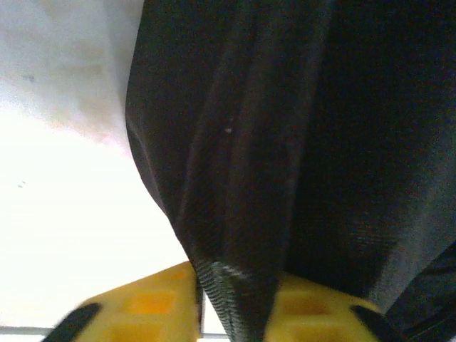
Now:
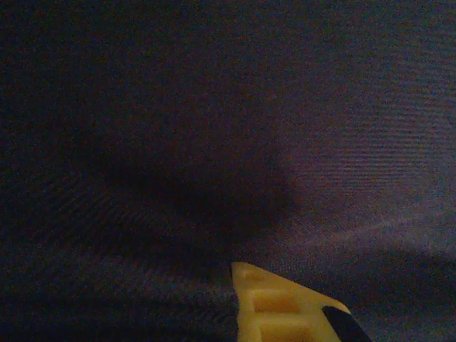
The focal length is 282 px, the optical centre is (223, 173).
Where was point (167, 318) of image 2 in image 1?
on the gripper
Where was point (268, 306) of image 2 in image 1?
on the gripper
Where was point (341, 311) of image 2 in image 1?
on the gripper
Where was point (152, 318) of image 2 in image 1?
on the gripper
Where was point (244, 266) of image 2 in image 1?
on the gripper
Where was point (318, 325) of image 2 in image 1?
on the gripper
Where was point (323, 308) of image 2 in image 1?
on the gripper
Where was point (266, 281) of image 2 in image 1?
on the gripper
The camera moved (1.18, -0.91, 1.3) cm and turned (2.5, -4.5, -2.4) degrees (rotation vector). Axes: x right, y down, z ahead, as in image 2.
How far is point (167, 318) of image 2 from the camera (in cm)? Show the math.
Match in image 1: it moves with the camera, so can't triangulate
Estimated depth ≈ 6.0 cm
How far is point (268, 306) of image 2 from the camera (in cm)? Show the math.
Match in image 1: it moves with the camera, so can't triangulate
Estimated depth ≈ 7.2 cm
